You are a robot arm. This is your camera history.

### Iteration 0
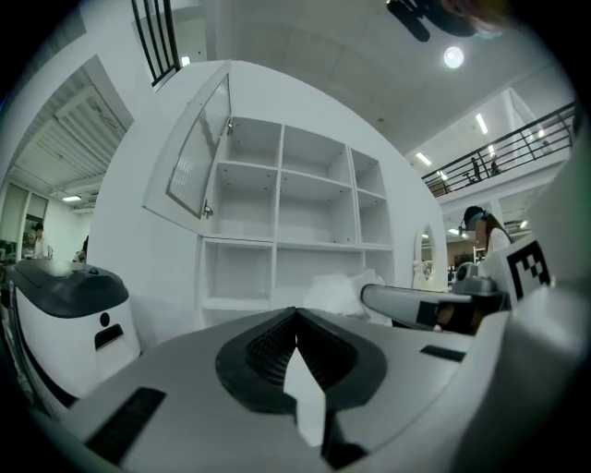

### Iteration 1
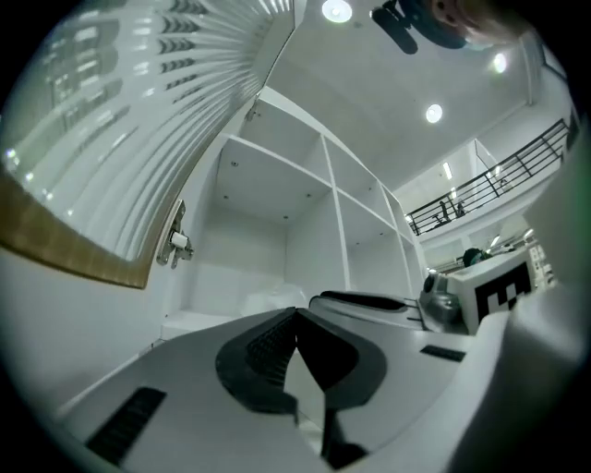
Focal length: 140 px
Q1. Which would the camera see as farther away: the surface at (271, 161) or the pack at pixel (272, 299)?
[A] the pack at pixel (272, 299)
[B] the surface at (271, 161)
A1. A

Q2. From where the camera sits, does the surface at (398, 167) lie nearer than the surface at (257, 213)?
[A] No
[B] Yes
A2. A

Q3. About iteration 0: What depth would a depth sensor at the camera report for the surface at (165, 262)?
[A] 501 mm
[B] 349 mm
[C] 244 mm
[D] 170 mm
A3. A

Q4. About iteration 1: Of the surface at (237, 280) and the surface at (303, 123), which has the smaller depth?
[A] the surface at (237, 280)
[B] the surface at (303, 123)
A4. A

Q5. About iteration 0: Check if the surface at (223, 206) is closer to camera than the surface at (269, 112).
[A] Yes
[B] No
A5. A

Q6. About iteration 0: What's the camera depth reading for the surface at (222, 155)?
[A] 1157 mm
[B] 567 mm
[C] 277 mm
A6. B

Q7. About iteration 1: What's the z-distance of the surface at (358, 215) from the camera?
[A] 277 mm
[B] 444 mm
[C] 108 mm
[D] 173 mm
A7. B

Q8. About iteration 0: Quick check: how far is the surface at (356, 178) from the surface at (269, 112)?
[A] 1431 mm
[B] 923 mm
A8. B

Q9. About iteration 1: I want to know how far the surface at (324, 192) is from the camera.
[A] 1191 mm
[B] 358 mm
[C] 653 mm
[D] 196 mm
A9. B

